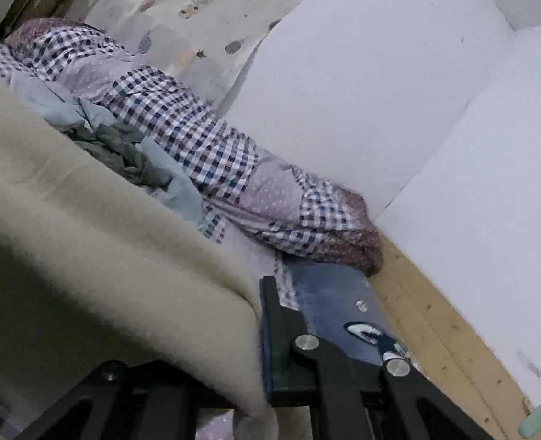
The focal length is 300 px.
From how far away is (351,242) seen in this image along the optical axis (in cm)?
117.9

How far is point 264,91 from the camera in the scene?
1.403 meters

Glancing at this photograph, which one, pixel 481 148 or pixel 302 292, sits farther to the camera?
pixel 481 148

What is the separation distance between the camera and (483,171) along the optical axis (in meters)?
1.116

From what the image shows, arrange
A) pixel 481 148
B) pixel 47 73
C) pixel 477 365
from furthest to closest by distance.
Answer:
pixel 481 148 > pixel 47 73 > pixel 477 365

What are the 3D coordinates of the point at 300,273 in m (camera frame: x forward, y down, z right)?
(1.167, 0.216, 0.123)

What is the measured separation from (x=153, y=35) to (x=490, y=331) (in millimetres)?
1958

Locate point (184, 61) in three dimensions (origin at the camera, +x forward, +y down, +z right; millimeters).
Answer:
(1334, -827, -442)

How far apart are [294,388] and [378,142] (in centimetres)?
163.6

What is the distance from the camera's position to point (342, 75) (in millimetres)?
1395

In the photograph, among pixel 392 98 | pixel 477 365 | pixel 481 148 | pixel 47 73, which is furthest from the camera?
pixel 392 98

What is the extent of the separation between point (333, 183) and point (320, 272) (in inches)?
20.39

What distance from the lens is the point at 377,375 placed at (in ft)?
0.238

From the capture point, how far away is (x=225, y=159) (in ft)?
3.472

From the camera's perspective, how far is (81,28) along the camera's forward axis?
899 mm

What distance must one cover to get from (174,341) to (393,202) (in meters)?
1.718

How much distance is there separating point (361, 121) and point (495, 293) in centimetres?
109.6

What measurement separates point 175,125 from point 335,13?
1.085 meters

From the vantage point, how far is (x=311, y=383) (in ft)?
0.240

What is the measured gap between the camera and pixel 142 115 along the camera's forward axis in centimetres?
94.4

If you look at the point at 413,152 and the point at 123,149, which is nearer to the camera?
the point at 123,149

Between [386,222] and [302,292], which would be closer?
[302,292]

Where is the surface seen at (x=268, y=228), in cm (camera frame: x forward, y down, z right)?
(112.6, 3.2, -0.8)
